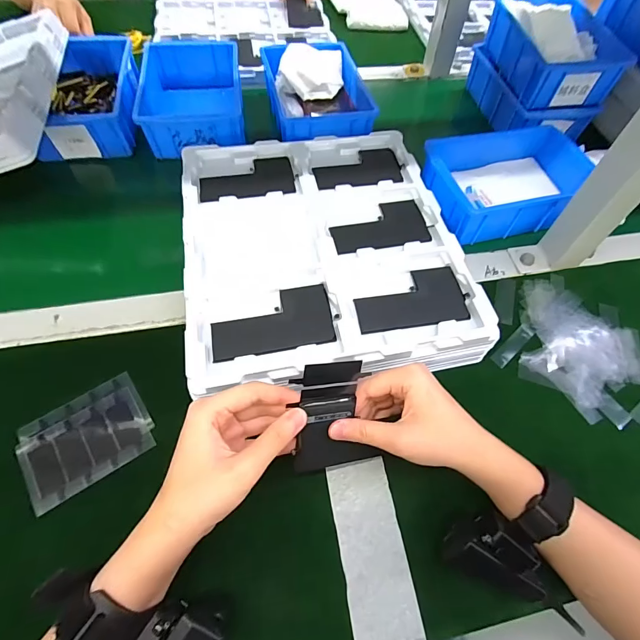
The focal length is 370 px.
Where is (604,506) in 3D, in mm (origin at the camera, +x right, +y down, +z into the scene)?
(253, 166, 314)

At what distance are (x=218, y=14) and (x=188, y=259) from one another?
62.6 cm

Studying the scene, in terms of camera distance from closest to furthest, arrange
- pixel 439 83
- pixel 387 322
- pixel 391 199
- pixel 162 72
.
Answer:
1. pixel 387 322
2. pixel 391 199
3. pixel 162 72
4. pixel 439 83

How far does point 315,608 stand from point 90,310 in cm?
34.2

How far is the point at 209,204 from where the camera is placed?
1.344 ft

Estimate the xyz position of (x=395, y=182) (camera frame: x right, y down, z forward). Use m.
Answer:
(0.092, -0.165, 0.442)

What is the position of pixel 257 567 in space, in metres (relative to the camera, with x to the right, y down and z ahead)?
(-0.045, 0.182, 0.274)

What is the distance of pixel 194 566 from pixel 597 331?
1.443 feet

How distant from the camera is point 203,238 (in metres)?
0.383

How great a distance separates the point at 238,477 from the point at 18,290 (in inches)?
26.06

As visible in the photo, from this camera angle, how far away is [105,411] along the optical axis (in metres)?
0.335

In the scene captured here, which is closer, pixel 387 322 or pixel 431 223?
pixel 387 322

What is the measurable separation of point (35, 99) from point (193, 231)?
242 millimetres

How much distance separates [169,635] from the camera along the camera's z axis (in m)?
0.226

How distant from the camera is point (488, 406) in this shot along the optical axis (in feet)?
1.173

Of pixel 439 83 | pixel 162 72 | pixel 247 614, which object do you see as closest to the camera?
pixel 247 614

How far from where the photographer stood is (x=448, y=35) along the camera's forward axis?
0.604m

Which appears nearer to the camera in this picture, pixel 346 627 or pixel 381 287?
pixel 346 627

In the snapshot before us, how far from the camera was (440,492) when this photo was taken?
0.293 m

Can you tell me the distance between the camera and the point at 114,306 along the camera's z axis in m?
0.397

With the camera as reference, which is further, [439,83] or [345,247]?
[439,83]

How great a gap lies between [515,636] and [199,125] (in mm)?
1203

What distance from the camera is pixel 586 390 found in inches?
13.94
